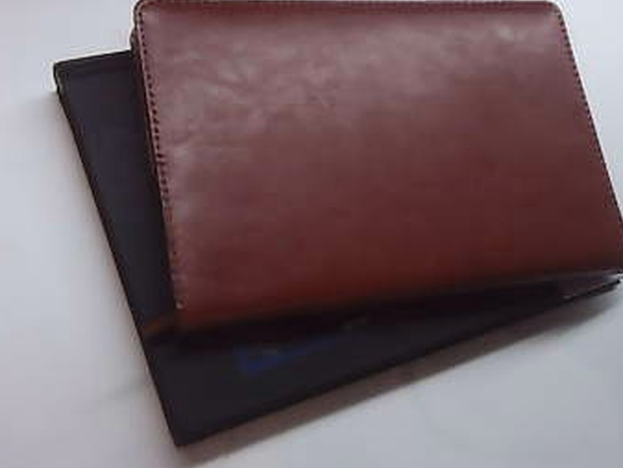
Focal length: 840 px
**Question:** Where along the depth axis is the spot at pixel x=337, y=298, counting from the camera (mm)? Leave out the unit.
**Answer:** 354

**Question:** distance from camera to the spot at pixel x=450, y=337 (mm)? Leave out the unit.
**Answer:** 382

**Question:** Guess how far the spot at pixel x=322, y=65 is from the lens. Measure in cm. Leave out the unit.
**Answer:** 38.6

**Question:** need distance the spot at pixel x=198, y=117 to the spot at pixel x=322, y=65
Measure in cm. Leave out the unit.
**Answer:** 6.4

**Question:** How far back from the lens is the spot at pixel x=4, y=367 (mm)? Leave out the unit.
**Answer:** 355

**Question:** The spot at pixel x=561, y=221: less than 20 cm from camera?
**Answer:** no

